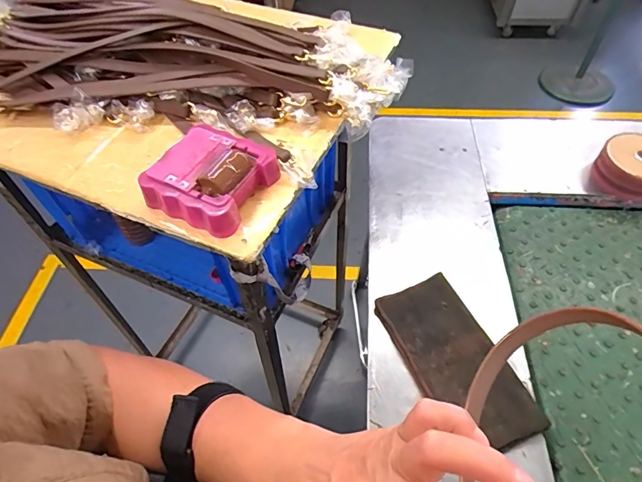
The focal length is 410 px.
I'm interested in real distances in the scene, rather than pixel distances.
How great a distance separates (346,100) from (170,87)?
0.221 m

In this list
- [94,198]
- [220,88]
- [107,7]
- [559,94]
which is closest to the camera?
[94,198]

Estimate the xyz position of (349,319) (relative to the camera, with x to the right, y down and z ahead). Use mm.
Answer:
(102, 287, 1498)

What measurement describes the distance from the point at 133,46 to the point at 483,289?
60.4 cm

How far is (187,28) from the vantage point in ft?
1.736

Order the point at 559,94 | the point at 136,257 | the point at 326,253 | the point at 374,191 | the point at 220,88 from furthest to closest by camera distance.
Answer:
the point at 559,94 → the point at 326,253 → the point at 136,257 → the point at 374,191 → the point at 220,88

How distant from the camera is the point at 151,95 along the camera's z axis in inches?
20.25

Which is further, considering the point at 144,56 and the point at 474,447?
the point at 144,56

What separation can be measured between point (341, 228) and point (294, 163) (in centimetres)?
59.9

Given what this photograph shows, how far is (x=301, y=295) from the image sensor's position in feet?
2.354

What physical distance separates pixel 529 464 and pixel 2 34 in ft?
2.791

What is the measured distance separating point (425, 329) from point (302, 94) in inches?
13.72

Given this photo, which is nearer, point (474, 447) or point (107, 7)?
point (474, 447)

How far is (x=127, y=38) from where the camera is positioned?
529 millimetres

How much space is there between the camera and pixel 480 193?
2.375 ft

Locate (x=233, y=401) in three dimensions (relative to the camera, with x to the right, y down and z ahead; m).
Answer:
(-0.066, 0.121, 0.310)

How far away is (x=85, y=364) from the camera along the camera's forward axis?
0.318 m

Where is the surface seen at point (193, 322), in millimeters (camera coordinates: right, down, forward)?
(-465, 297, 1505)

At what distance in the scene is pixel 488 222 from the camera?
2.260 feet

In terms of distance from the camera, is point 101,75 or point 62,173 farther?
point 101,75

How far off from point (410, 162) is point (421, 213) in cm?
12.5

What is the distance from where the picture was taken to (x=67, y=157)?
1.596ft

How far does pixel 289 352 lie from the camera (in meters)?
1.494
